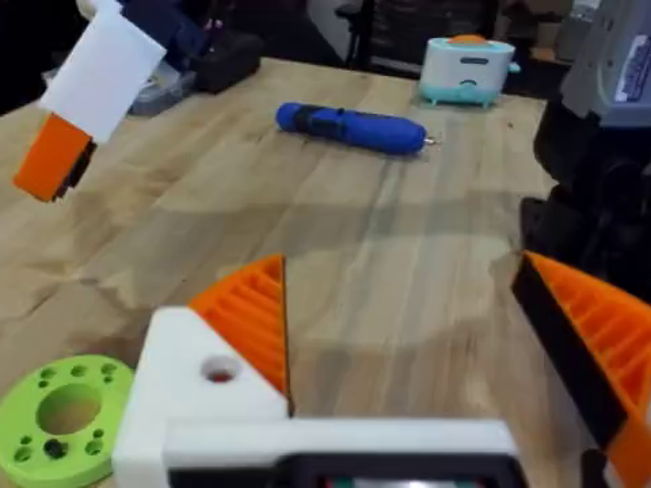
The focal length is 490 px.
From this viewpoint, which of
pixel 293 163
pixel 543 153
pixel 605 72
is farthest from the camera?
pixel 293 163

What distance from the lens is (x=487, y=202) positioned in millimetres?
585

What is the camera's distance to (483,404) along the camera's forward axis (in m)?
0.354

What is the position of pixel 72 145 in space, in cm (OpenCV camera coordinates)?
(-12.0, -4.7, 22.7)

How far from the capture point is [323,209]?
1.777 feet

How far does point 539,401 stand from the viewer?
0.361 metres

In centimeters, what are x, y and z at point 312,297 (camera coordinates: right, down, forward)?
(-1.1, 4.6, 42.3)

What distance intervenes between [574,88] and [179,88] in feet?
1.783

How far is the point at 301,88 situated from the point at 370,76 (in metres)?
0.158

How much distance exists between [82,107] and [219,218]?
0.296 meters

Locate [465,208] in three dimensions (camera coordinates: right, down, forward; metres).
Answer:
(0.157, -0.040, 0.572)

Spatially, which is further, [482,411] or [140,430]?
[482,411]

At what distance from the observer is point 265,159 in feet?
2.055

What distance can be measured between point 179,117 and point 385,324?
0.476 meters

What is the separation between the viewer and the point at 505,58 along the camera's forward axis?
31.19 inches

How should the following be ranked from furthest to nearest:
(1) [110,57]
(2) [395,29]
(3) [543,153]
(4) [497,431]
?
1. (2) [395,29]
2. (3) [543,153]
3. (1) [110,57]
4. (4) [497,431]

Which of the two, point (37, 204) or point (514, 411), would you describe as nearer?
point (514, 411)

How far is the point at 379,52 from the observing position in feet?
6.335

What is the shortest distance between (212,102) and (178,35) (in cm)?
53.9

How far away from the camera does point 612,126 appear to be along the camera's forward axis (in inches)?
15.66

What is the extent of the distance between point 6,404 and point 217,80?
24.04 inches

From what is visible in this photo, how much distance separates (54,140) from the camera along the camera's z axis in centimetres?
22.5

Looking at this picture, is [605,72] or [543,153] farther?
[543,153]
